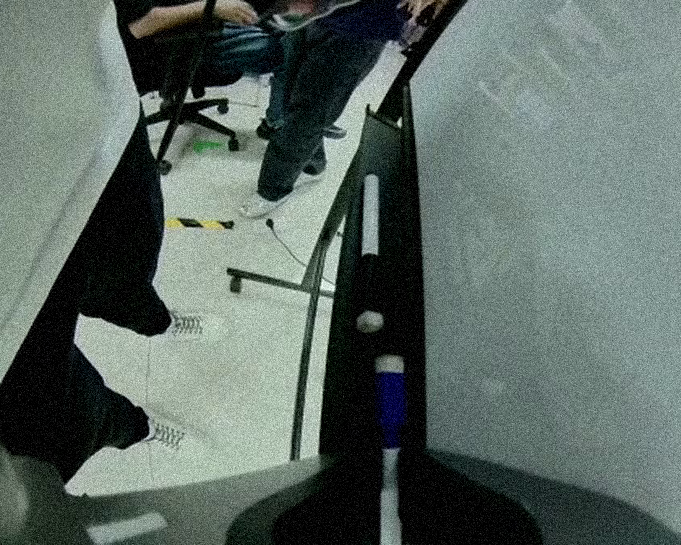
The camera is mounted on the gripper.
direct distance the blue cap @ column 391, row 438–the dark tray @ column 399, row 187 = 16.8 cm
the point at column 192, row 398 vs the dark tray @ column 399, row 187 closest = The dark tray @ column 399, row 187
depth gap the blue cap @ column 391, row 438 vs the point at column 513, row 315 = 2.9 cm
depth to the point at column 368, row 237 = 14.0 cm
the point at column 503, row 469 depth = 4.8 cm
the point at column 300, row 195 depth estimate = 119.3 cm
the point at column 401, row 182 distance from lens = 18.6 cm
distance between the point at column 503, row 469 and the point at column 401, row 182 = 19.0 cm
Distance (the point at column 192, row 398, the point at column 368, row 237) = 93.9 cm
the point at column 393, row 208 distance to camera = 16.6 cm
